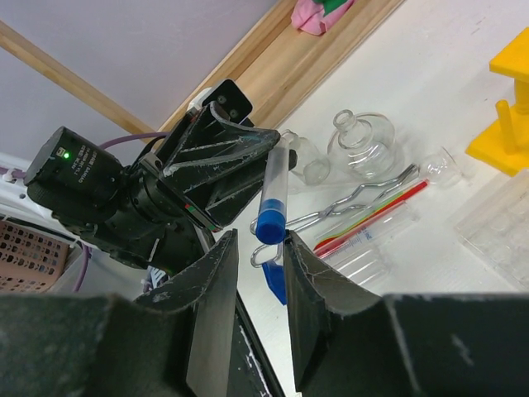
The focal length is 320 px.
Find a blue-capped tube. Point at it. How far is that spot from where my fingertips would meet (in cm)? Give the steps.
Where the fingertips would meet: at (260, 236), depth ≈ 14.9 cm
Blue-capped tube: at (270, 231), depth ≈ 13.6 cm
Forward = object depth - fingertip depth = 13.6 - 14.9 = -1.3 cm
Right of the fingertips ≈ 0.4 cm
Down from the fingertips ≈ -0.3 cm
Distance = sqrt(forward^2 + right^2 + down^2) = sqrt((-1.3)^2 + 0.4^2 + (-0.3)^2) = 1.4 cm
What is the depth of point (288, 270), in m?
0.12
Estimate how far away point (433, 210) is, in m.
0.33
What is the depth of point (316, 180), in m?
0.43
